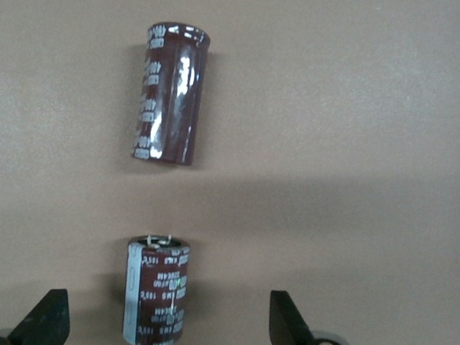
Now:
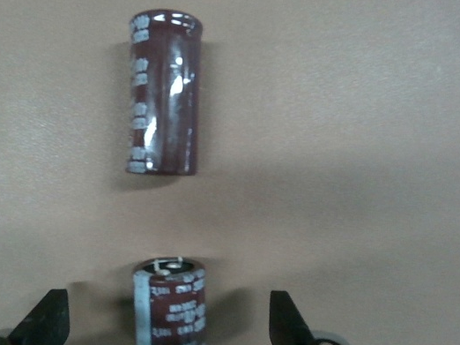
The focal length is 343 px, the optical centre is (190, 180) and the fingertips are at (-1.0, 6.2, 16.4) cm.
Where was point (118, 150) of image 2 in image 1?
[125, 137]
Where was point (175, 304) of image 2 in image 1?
[162, 273]
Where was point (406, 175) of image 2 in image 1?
[372, 187]
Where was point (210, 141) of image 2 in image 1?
[206, 139]
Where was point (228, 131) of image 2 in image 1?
[222, 132]
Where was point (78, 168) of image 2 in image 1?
[89, 150]
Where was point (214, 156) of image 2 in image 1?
[208, 152]
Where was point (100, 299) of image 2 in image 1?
[96, 266]
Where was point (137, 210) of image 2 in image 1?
[136, 192]
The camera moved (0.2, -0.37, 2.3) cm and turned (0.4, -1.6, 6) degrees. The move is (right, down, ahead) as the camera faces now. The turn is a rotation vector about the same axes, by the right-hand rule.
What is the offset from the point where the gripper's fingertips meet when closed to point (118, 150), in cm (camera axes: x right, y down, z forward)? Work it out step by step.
In image 1: (125, 137)
Lens distortion: small
Corrected for the turn = (125, 137) rotated by (-0.4, 1.6, -6) degrees = (131, 146)
Parallax in x = 131 - 118 = 13 px
Pixels from centre = 131 - 190 = -59 px
Depth = (focal length · move right - pixels from centre · move ahead) / parallax = (343 · 0.2 - (-59) · 2.3) / 13 = (68.6 - (-135.7)) / 13 = 204.3 / 13 = 15.7 cm
Right of the camera = (x - centre x) · depth / focal length = (118 - 190) · 15.7 / 343 = -3.3 cm
Down from the camera = (y - centre y) · depth / focal length = (150 - 180) · 15.7 / 343 = -1.4 cm
Offset = (right, down, depth) - fingertips = (-3.3, -1.4, 15.7) - (-1.0, 6.2, 16.4) = (-2.3, -7.6, -0.7) cm
Between the fingers? no
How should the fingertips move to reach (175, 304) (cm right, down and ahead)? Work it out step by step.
In image 1: (162, 273)
Lens distortion: small
Corrected for the turn = (162, 273) rotated by (-0.4, 1.6, -6) degrees = (182, 277)
Parallax in y = 277 - 304 = -27 px
Pixels from centre = 277 - 180 = 97 px
Depth = (focal length · move down - pixels from centre · move ahead) / parallax = (343 · (-0.37) - 97 · 2.3) / (-27) = (-126.91 - 223.1) / (-27) = -350.01 / (-27) = 13.0 cm
Right of the camera = (x - centre x) · depth / focal length = (175 - 190) · 13.0 / 343 = -0.6 cm
Down from the camera = (y - centre y) · depth / focal length = (304 - 180) · 13.0 / 343 = 4.7 cm
Offset = (right, down, depth) - fingertips = (-0.6, 4.7, 13.0) - (-1.0, 6.2, 16.4) = (0.4, -1.5, -3.4) cm
Between the fingers? maybe
